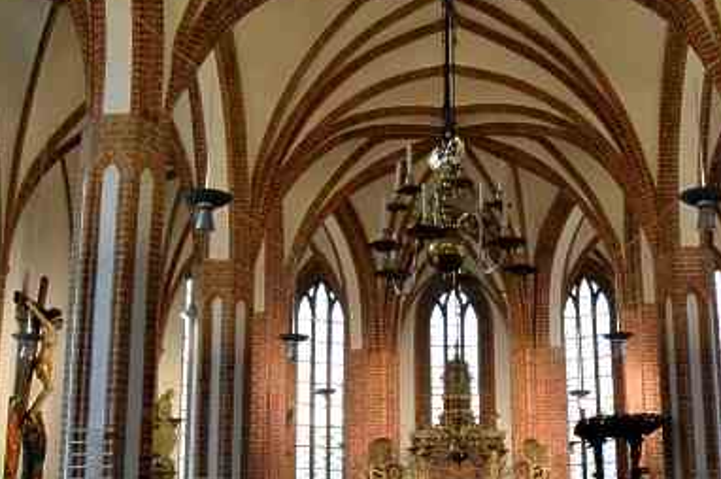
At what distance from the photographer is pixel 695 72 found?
19.1 m

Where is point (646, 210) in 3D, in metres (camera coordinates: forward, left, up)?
(21.26, -5.59, 0.58)

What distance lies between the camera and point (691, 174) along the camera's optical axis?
66.2ft

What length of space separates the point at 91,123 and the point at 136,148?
28.2 inches

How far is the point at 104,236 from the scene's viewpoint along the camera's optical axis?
13.9 m

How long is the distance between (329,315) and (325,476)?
4.81 metres

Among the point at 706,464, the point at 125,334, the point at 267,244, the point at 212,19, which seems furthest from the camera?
the point at 267,244

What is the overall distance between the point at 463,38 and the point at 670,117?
4.70m

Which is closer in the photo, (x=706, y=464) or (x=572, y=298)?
(x=706, y=464)

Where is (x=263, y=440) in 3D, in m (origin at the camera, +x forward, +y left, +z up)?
(24.46, 2.14, -4.45)

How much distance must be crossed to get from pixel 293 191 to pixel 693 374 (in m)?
11.2

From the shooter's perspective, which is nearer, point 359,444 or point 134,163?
point 134,163

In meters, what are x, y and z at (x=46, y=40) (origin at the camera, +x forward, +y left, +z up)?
(19.83, 5.38, 3.41)

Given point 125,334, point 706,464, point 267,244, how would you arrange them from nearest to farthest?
point 125,334
point 706,464
point 267,244

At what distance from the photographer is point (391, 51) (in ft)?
73.6

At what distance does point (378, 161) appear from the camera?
92.3ft

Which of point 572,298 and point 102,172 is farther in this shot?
point 572,298

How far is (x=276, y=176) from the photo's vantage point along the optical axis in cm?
2266

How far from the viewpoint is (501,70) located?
76.7 ft

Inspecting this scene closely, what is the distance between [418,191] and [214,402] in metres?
8.11

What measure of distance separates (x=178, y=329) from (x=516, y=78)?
13117mm

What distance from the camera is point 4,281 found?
21946mm

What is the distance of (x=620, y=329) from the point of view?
28.2 metres
